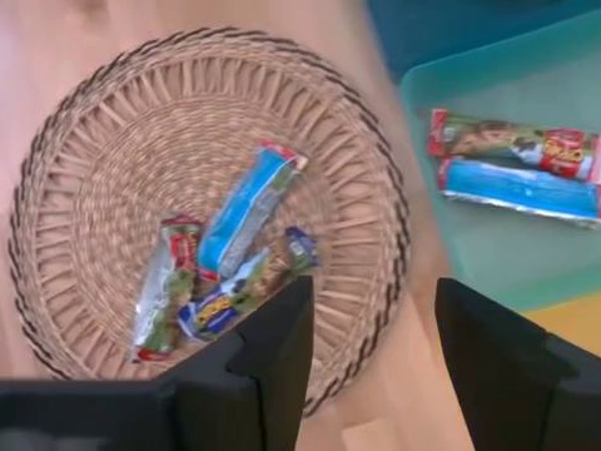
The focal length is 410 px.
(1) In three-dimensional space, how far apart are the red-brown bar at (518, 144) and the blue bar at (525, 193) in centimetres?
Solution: 3.9 cm
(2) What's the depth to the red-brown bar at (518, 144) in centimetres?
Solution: 30.2 cm
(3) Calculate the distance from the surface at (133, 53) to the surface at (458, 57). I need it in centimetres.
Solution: 29.8 cm
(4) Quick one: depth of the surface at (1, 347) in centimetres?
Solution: 40.1 cm
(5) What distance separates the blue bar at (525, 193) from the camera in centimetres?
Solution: 29.7 cm
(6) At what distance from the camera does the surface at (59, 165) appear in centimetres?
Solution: 40.4 cm
